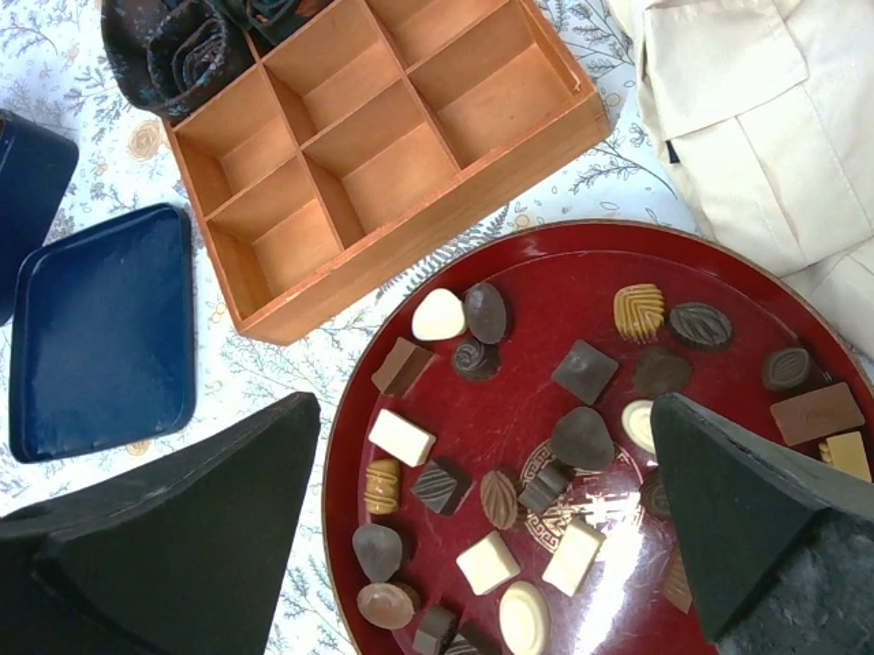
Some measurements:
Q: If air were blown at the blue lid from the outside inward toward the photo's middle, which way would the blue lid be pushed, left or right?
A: right
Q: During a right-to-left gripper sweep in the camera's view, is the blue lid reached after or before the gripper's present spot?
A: after
